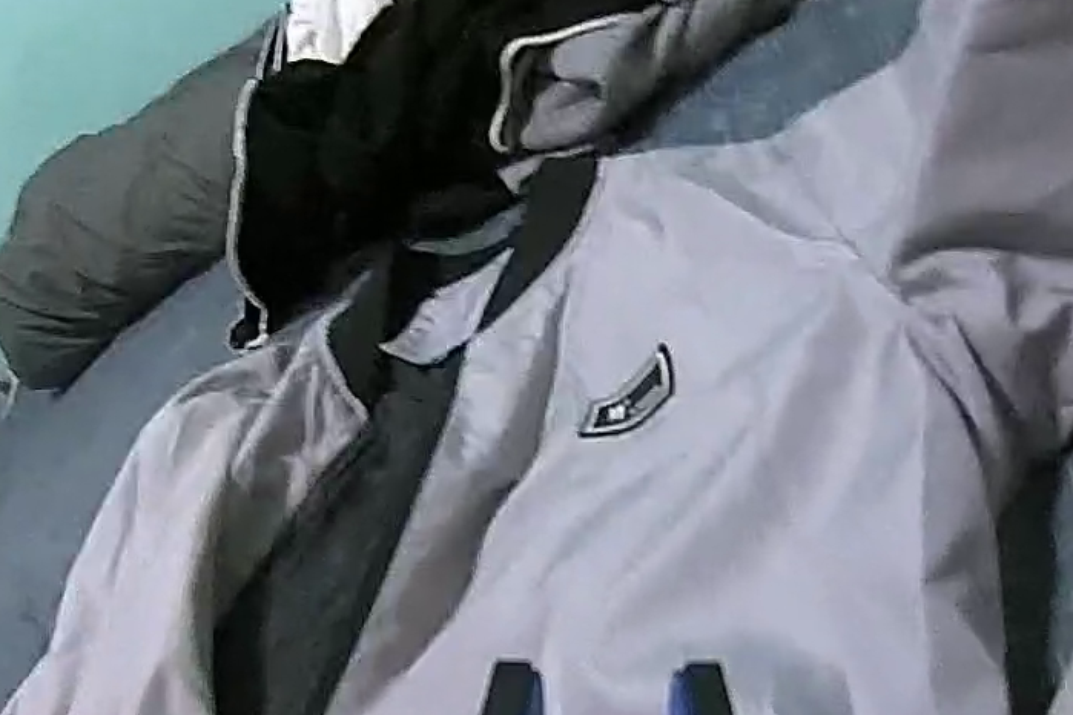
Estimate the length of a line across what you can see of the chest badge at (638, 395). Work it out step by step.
True span ≈ 3.9 cm
Edge pixels: (593, 438), (672, 364)
Span in pixels = √((672 − 593)² + (438 − 364)²) = 108 px
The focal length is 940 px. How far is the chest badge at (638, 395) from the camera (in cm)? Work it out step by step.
Depth = focal length × true span / span in pixels = 940 × 3.9 / 108 = 33.9 cm
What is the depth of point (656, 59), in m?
0.557
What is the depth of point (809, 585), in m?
0.204
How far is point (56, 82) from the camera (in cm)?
119.6
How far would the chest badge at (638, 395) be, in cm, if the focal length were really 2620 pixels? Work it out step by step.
Depth = focal length × true span / span in pixels = 2620 × 3.9 / 108 = 94.6 cm
